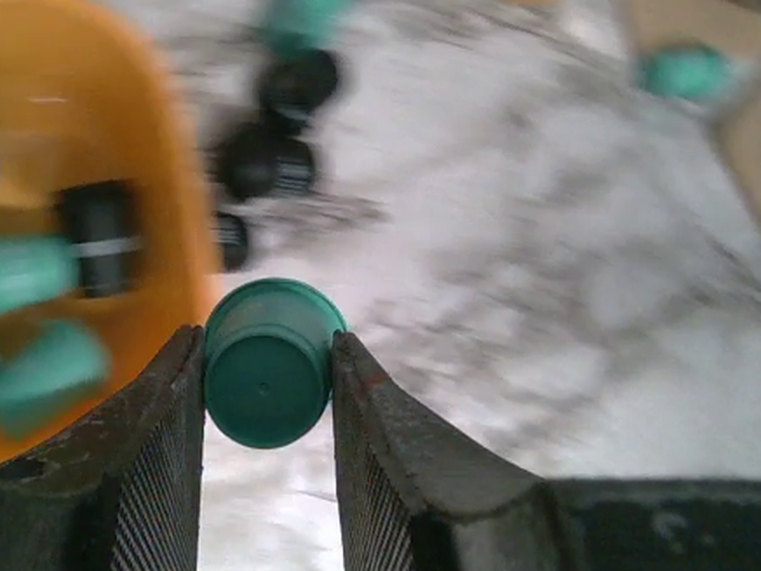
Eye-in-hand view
The real-world width of the teal capsule at column 688, row 72 is close to 1.3 inches.
A ruler laid along the teal capsule at column 688, row 72 would read about 2.2 inches.
The estimated depth of the teal capsule at column 688, row 72 from the camera is 16.6 inches.
